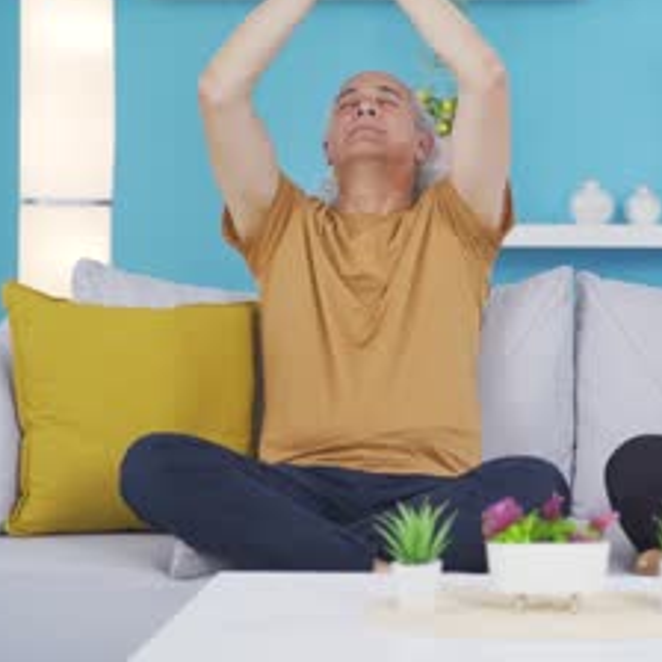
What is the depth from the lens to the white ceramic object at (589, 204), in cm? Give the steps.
Edge pixels: (569, 205), (615, 205)
Actual span across the line of sight ≈ 12.3 cm
Apparent span = 615 - 569 = 46 px
Focal length ≈ 1920 px
Distance from the camera = focal length × actual span / apparent span = 1920 × 12.3 / 46 = 513.4 cm
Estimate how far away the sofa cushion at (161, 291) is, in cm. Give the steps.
Edge pixels: (77, 262), (253, 299)
Actual span across the line of sight ≈ 31.4 cm
Apparent span = √((253 - 77)² + (299 - 262)²) = 180 px
Distance from the camera = focal length × actual span / apparent span = 1920 × 31.4 / 180 = 334.9 cm
